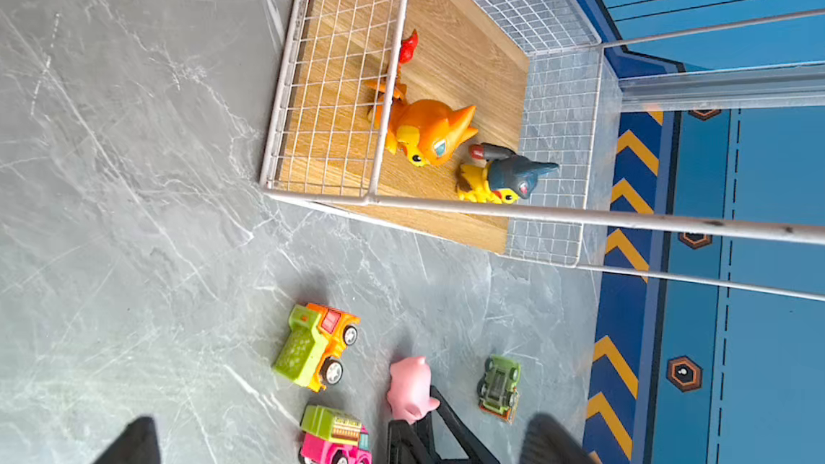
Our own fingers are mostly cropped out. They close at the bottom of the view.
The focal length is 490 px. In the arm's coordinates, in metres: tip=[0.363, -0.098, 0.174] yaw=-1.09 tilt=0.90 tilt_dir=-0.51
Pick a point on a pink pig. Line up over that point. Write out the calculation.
Pink pig: pixel (408, 396)
Where the gripper would land: (60, 291)
Offset right in the image ≈ 0.223 m
Offset up in the image ≈ -0.113 m
Image right, in the arm's axes = (cos(yaw), sin(yaw)) = (cos(-1.09), sin(-1.09)) = (0.462, -0.887)
Image up, in the arm's axes = (-sin(yaw), cos(yaw)) = (0.887, 0.462)
Move = offset right × image right + offset up × image up = 0.223 × (0.462, -0.887) + (-0.113) × (0.887, 0.462) = (0.003, -0.250) m
New position = tip + move = (0.363, -0.098) + (0.003, -0.250) = (0.366, -0.348) m
Length of the move = √(0.003² + (-0.250)²) = 0.250 m
Lined up already (within 0.02 m)? 0.250 ≥ 0.02, so no
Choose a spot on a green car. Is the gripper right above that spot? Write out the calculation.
Green car: pixel (499, 396)
Where the gripper would land: (60, 291)
Offset right in the image ≈ 0.365 m
Offset up in the image ≈ -0.161 m
Image right, in the arm's axes = (cos(yaw), sin(yaw)) = (cos(-1.09), sin(-1.09)) = (0.462, -0.887)
Image up, in the arm's axes = (-sin(yaw), cos(yaw)) = (0.887, 0.462)
Move = offset right × image right + offset up × image up = 0.365 × (0.462, -0.887) + (-0.161) × (0.887, 0.462) = (0.026, -0.398) m
New position = tip + move = (0.363, -0.098) + (0.026, -0.398) = (0.389, -0.496) m
Length of the move = √(0.026² + (-0.398)²) = 0.399 m
Lined up (within 0.02 m)? 0.399 ≥ 0.02, so no
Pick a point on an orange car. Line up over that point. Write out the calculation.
Orange car: pixel (321, 327)
Where the gripper would land: (60, 291)
Offset right in the image ≈ 0.127 m
Offset up in the image ≈ -0.040 m
Image right, in the arm's axes = (cos(yaw), sin(yaw)) = (cos(-1.09), sin(-1.09)) = (0.462, -0.887)
Image up, in the arm's axes = (-sin(yaw), cos(yaw)) = (0.887, 0.462)
Move = offset right × image right + offset up × image up = 0.127 × (0.462, -0.887) + (-0.040) × (0.887, 0.462) = (0.023, -0.131) m
New position = tip + move = (0.363, -0.098) + (0.023, -0.131) = (0.386, -0.229) m
Length of the move = √(0.023² + (-0.131)²) = 0.133 m
Lined up already (within 0.02 m)? 0.133 ≥ 0.02, so no
